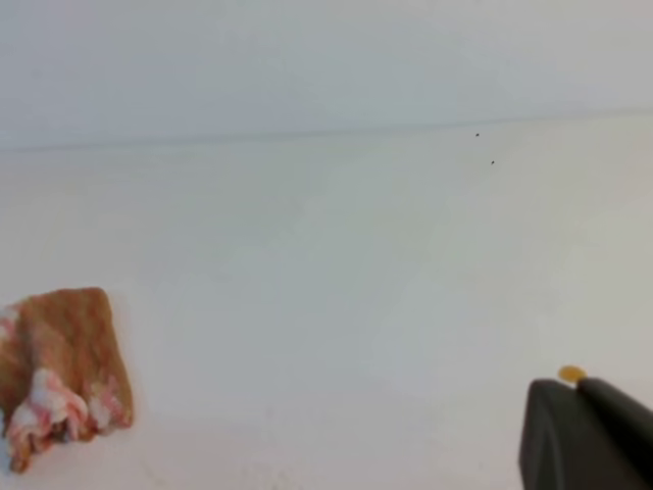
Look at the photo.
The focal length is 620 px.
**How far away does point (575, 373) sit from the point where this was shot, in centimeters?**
36.0 centimeters

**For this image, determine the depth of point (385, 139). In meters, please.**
0.593 meters

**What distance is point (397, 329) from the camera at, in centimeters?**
38.5 centimeters

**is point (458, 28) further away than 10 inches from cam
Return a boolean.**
True

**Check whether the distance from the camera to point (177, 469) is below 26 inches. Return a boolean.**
True

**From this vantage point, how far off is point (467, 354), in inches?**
14.6 inches

